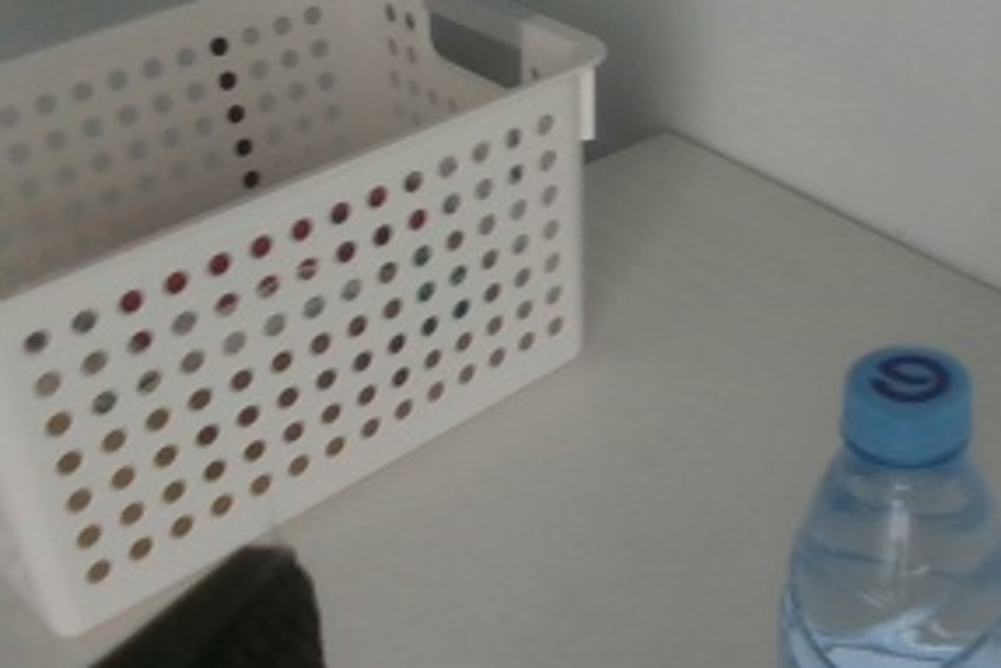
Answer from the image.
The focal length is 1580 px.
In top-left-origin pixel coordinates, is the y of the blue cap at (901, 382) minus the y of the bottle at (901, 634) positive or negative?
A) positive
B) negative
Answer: B
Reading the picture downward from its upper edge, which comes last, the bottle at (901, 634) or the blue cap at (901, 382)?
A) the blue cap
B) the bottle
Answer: B
